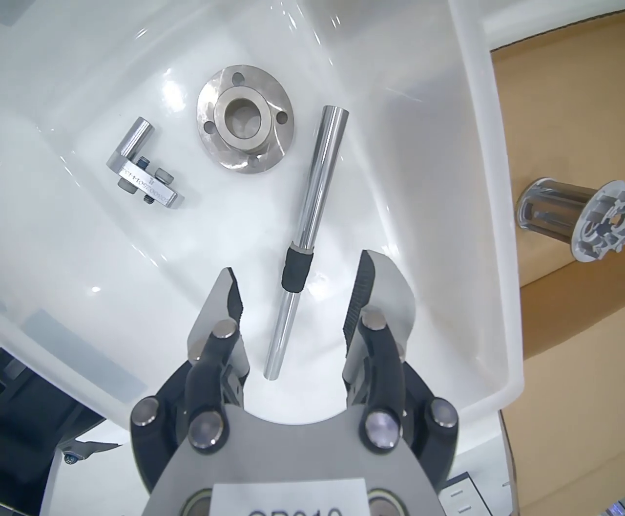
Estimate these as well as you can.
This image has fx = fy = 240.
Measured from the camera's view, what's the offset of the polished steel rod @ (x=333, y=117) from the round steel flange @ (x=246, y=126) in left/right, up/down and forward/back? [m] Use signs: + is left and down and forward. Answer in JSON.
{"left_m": -0.054, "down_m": -0.004, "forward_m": -0.003}
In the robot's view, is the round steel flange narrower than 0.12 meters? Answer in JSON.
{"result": true}
